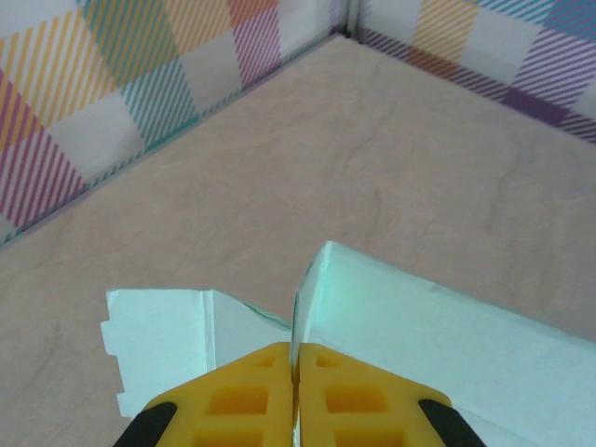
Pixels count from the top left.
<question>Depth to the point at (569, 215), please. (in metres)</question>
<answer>Around 0.394 m.</answer>
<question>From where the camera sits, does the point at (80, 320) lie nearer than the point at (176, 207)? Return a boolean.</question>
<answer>True</answer>
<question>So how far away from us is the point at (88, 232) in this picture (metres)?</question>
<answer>Around 0.395 m.</answer>
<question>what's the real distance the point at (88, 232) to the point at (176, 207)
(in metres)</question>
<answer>Around 0.096 m.</answer>
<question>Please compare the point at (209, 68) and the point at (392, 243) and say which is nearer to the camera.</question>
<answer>The point at (392, 243).</answer>
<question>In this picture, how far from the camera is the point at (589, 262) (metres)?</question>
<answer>Around 0.360 m.</answer>
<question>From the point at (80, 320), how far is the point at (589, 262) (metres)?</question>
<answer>Around 0.497 m.</answer>
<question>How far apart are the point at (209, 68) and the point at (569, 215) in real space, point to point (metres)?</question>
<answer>Around 0.472 m.</answer>
